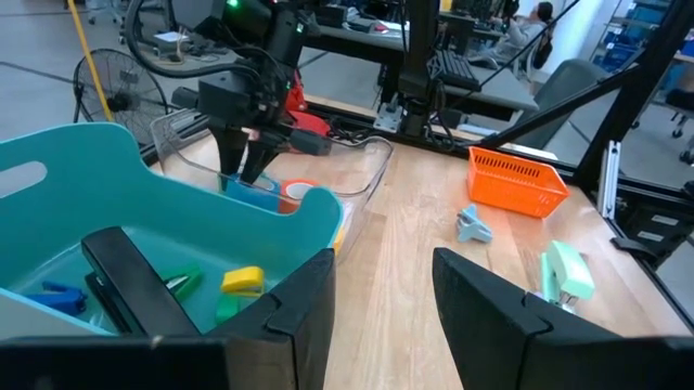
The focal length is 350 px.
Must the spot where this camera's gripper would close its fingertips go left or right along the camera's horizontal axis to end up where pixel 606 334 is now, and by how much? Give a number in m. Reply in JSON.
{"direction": "right", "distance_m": 0.033}

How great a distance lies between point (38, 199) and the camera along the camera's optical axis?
0.31m

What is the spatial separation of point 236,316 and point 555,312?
2.34 inches

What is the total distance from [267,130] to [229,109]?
5.7cm

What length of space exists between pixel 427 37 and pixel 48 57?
4006 millimetres

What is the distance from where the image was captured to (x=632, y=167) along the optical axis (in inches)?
117.93

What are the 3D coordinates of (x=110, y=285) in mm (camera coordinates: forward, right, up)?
(279, -193, -70)

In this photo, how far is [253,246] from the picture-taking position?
35.3 centimetres

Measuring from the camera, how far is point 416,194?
22.43 inches

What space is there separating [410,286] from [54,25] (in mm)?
5481

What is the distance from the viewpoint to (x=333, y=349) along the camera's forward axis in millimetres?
309

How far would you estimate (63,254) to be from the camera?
335mm

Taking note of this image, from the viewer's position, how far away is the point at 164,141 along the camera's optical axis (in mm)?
398

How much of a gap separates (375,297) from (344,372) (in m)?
0.09

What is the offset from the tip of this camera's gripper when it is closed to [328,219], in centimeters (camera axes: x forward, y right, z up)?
(18.7, -2.8, 0.1)

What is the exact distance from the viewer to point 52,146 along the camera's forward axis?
0.994 ft

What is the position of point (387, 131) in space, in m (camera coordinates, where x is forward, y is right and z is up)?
(0.735, 0.079, 0.140)

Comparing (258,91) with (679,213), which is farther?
(679,213)

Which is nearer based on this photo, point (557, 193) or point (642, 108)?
point (557, 193)

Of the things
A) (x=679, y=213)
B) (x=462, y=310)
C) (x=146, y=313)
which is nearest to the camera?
(x=462, y=310)

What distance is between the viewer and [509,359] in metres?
0.07

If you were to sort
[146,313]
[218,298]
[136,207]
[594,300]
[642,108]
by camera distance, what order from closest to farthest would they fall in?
[146,313]
[218,298]
[136,207]
[594,300]
[642,108]

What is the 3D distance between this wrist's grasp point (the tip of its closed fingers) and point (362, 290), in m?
0.28

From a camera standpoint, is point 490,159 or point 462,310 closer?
point 462,310

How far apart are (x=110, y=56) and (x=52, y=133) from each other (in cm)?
201.5

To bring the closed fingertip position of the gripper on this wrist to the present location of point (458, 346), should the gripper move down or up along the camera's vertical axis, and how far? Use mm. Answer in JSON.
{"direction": "down", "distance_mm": 18}

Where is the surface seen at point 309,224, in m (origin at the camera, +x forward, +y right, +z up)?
(0.318, -0.036, -0.024)
